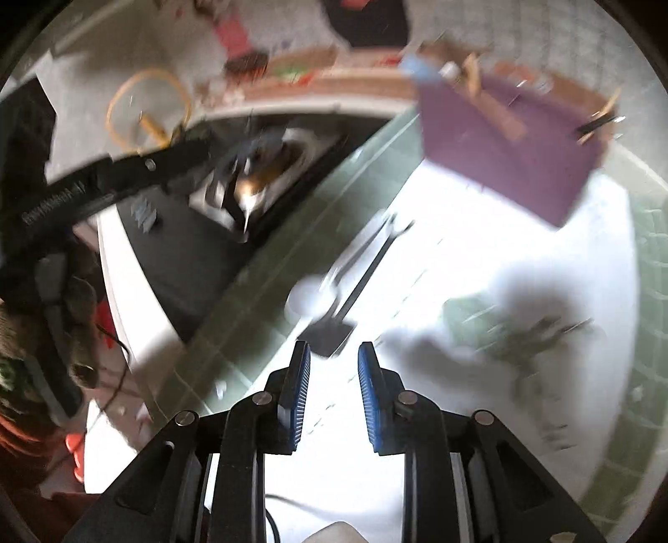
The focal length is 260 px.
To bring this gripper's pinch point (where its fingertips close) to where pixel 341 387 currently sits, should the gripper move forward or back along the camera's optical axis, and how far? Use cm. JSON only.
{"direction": "forward", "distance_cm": 4.3}

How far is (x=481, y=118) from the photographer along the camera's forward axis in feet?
0.519

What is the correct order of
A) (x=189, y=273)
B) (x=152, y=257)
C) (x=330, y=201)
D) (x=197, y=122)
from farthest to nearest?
1. (x=197, y=122)
2. (x=152, y=257)
3. (x=189, y=273)
4. (x=330, y=201)

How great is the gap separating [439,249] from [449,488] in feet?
0.628

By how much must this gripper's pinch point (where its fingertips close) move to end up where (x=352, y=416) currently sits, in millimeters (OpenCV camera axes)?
(12, 55, 32)

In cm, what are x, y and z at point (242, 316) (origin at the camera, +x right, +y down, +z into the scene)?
(-8.0, 2.9, 21.7)

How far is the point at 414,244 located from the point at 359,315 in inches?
3.11

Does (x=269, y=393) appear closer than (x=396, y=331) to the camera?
Yes

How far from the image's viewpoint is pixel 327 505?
13.1 centimetres

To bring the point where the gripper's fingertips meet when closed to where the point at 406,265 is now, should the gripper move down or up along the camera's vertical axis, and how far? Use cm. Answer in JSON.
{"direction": "up", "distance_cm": 5.2}

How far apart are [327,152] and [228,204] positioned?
14.3 centimetres

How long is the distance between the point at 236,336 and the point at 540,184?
0.996 ft

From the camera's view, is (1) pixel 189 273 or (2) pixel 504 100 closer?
(2) pixel 504 100

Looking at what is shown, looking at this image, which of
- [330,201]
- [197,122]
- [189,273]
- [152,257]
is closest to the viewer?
[330,201]

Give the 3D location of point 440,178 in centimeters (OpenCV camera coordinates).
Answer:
(11.4, -11.2, 24.0)

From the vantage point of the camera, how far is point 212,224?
0.984 feet

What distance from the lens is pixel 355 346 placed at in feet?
0.605

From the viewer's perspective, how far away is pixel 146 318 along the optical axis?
262mm

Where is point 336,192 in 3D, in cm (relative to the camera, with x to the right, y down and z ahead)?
(0.4, -9.3, 25.0)

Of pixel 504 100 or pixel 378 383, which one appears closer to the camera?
pixel 378 383

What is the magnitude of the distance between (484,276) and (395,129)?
22.2 cm

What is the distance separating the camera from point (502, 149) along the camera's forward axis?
0.166 metres

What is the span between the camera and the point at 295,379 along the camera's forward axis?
8.5cm

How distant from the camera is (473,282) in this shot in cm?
18.2

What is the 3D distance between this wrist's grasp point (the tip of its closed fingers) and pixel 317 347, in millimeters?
65

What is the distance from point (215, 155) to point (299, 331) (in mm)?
417

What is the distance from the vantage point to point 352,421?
15.9cm
